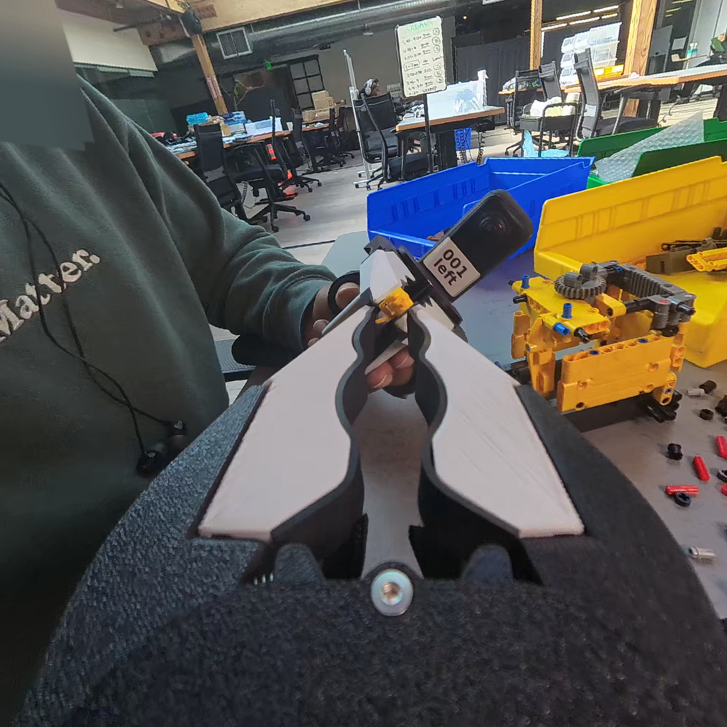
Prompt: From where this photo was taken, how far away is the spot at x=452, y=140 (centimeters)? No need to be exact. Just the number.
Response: 272

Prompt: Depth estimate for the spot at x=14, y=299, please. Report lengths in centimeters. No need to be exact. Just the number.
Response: 21

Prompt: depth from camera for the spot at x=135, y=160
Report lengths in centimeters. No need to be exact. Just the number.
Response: 32

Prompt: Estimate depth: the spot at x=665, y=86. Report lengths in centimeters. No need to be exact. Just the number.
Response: 229

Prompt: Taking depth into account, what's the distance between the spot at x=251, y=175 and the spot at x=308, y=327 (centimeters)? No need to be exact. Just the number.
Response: 410

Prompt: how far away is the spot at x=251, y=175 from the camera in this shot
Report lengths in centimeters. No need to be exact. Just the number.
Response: 384

